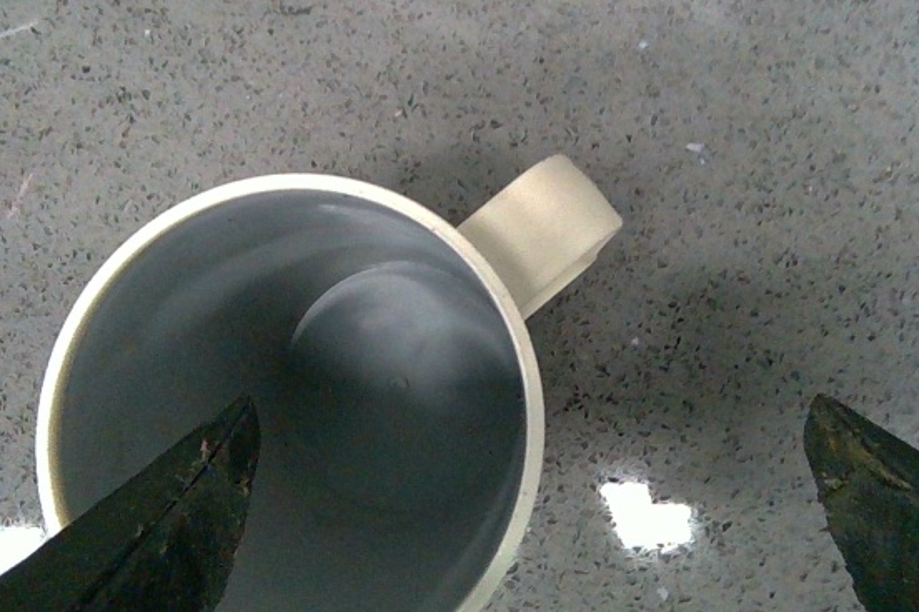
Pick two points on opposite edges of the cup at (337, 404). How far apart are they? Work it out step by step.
Real size ≈ 8.0 cm
Edge pixels: (40, 404), (541, 404)
Apparent size = 541 - 40 = 501 px
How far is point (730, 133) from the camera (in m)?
0.197
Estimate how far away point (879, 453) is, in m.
0.084
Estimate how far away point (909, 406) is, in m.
0.183
